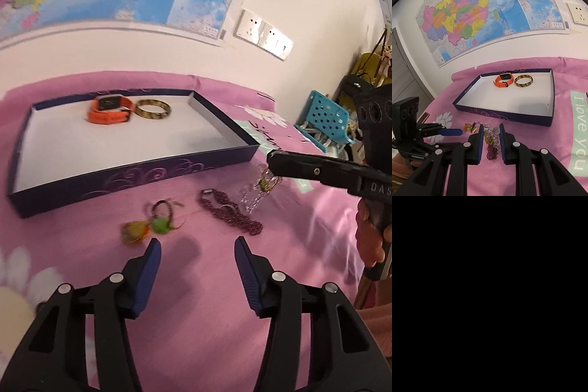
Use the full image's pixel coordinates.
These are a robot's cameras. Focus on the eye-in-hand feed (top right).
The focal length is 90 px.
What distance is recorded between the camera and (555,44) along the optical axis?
232 millimetres

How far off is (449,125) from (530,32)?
43.9 cm

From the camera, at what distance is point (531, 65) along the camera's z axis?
0.327 metres

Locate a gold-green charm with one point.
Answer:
[489, 141]

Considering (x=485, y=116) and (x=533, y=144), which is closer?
(x=533, y=144)

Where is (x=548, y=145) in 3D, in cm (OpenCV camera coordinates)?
(10.1, 8.0, 12.0)

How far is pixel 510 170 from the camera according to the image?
0.380ft

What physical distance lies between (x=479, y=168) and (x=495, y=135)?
0.270ft

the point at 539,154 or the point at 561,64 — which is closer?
the point at 539,154

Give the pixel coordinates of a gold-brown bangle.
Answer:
[523,81]

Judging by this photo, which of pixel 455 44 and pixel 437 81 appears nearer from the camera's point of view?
pixel 455 44

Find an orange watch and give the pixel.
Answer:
[503, 81]

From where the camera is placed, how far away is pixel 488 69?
1.512 ft

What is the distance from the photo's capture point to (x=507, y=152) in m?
0.070

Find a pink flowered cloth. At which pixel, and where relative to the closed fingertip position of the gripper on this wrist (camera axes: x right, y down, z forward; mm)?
[566, 135], offset (135, 20, -12)

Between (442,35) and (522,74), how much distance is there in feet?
1.873

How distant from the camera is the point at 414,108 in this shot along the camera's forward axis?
155 mm

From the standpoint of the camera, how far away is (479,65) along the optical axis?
495 millimetres

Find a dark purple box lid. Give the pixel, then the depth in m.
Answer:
(520,116), 0.167 m

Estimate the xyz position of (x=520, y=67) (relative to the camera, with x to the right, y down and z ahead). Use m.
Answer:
(0.129, -0.132, 0.359)

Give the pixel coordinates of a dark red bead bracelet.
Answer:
(491, 152)

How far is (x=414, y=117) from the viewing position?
0.516ft

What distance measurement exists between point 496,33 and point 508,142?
0.404m
